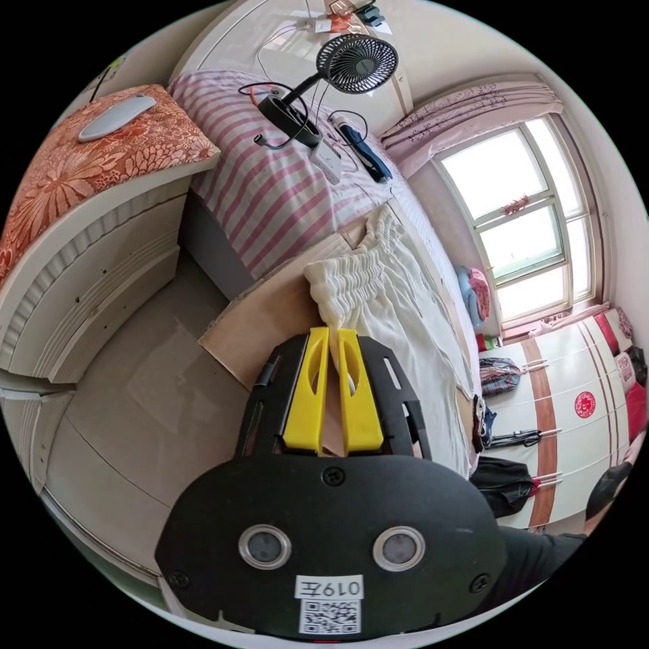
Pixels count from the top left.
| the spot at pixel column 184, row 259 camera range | 0.75 m. |
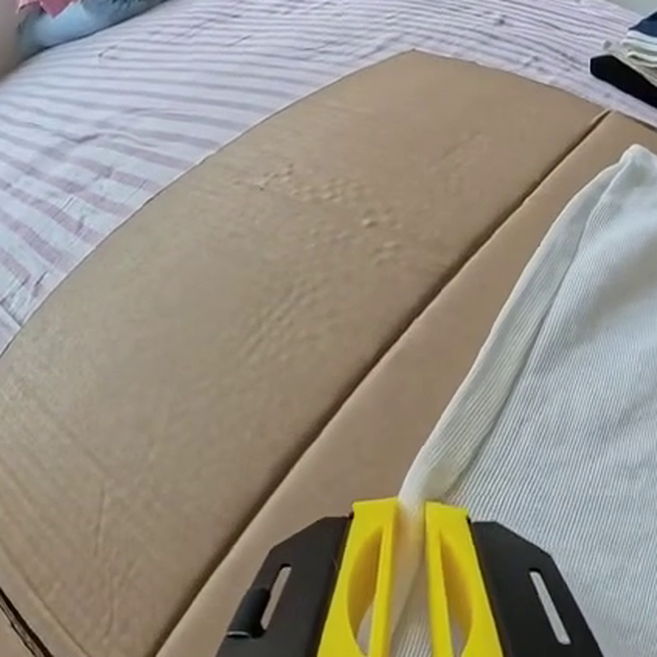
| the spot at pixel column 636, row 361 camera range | 0.26 m. |
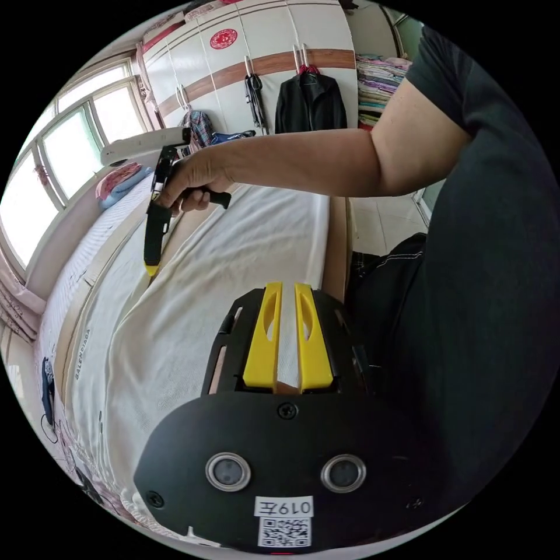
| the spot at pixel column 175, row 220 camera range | 0.45 m. |
